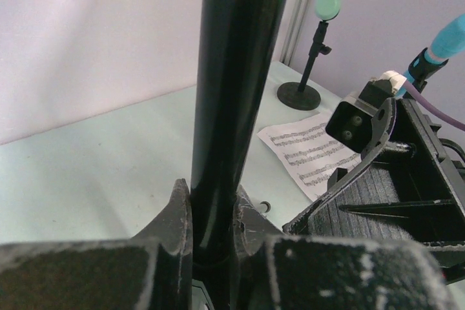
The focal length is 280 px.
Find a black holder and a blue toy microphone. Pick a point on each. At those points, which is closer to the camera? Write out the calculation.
Black holder: pixel (298, 96), depth ≈ 71.0 cm
Blue toy microphone: pixel (458, 35), depth ≈ 40.3 cm
Depths: 40.3 < 71.0
Closer: blue toy microphone
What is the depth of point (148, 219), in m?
0.427
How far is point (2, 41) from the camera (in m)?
0.416
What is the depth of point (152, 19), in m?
0.543
